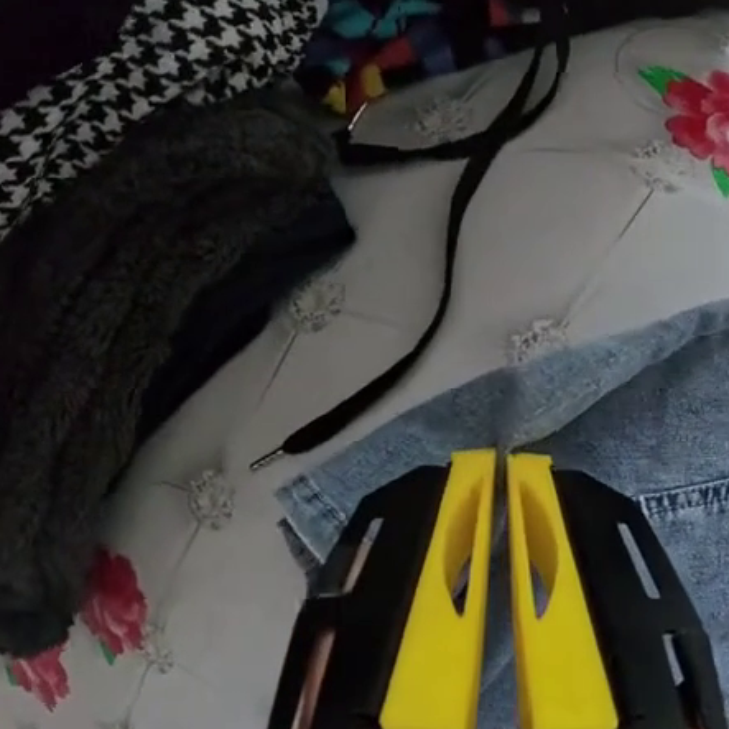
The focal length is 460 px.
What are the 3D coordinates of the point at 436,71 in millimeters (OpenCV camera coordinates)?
(34, -192, 275)

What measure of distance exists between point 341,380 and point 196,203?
0.121m

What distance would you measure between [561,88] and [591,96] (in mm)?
19

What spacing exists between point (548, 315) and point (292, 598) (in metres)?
0.216

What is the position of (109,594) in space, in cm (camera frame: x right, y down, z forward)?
(-20.9, 16.0, 31.1)

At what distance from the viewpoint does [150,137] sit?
0.199 meters

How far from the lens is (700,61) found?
0.222 m

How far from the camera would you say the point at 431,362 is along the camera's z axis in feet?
0.808

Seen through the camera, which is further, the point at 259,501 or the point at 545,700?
the point at 259,501

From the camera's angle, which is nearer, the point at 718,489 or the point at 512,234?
the point at 718,489

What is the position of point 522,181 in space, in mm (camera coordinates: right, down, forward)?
(83, -107, 248)

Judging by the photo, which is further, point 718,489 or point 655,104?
point 655,104

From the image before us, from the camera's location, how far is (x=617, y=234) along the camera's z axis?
0.222m

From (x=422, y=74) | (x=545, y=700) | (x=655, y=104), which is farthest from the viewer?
(x=422, y=74)

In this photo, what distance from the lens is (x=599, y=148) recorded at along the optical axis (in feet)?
0.772

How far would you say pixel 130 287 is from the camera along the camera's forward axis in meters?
0.231

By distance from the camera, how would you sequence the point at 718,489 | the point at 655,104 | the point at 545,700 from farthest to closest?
the point at 655,104
the point at 718,489
the point at 545,700

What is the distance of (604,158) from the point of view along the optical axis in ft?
0.764

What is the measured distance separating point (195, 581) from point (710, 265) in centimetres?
36.6

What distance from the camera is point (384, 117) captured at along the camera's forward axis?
0.931 ft

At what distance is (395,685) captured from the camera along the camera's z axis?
0.197 feet

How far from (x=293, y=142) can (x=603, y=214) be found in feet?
0.553

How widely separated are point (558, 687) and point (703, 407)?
7.61 inches
